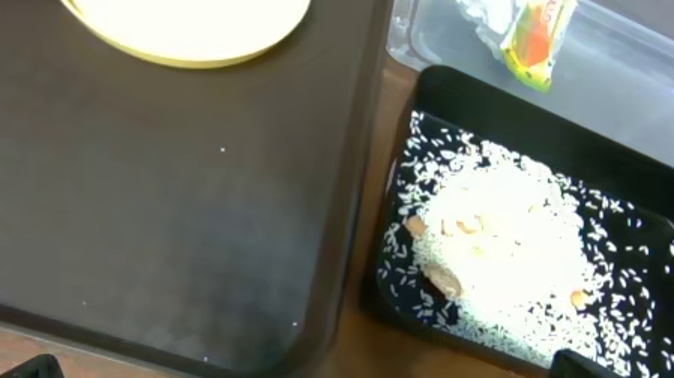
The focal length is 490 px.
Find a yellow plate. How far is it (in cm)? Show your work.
Pixel: (191, 8)
Edges: (69, 9), (306, 9)
Apparent size = 306 − 69 = 237 px
Physical size ≈ 16.5 cm
Depth = focal length × physical size ÷ apparent size = 490 × 16.5 ÷ 237 = 34.1 cm
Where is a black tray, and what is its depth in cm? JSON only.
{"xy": [98, 195], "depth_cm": 27.6}
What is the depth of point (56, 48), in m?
0.31
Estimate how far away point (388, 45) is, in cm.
38.4
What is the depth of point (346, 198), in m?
0.32
